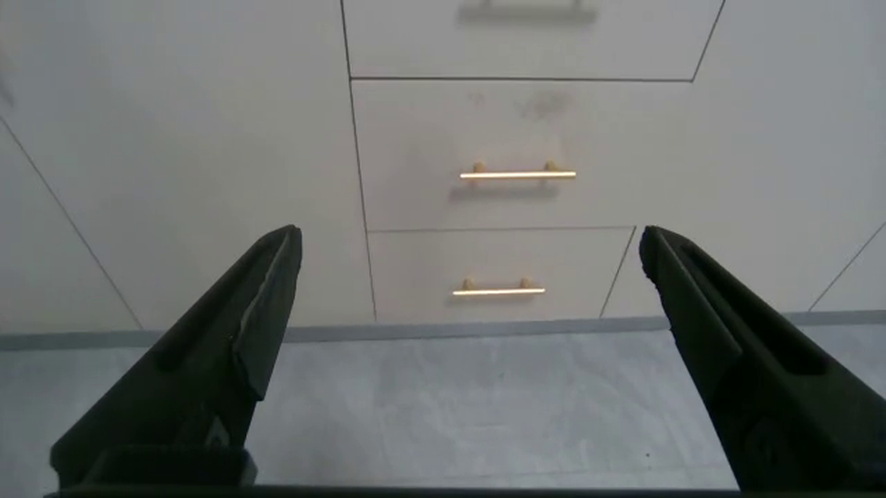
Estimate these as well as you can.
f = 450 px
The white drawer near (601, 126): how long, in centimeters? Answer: 40.3 cm.
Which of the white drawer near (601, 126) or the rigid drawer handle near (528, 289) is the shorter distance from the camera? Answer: The white drawer.
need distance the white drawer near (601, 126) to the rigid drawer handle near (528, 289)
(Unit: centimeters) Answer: 27.1 cm.
